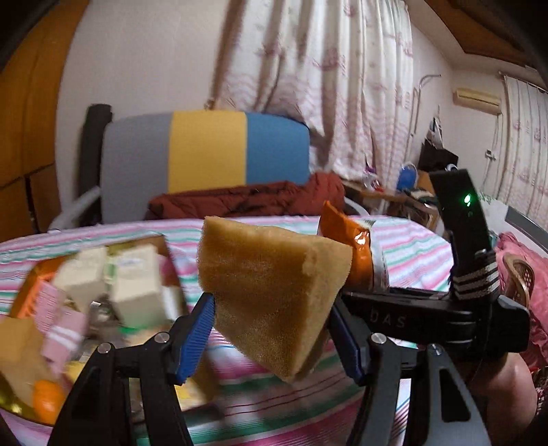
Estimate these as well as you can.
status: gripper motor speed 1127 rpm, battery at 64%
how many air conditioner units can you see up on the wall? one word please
one
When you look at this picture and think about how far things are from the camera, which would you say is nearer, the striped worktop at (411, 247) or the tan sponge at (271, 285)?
The tan sponge.
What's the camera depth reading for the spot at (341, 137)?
1.187 m.
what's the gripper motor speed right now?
the gripper motor speed is 1127 rpm.
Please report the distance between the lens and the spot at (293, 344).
0.090 m.
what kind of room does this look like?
it looks like a bedroom, with a bed that has a striped cover.
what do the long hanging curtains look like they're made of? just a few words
light patterned fabric
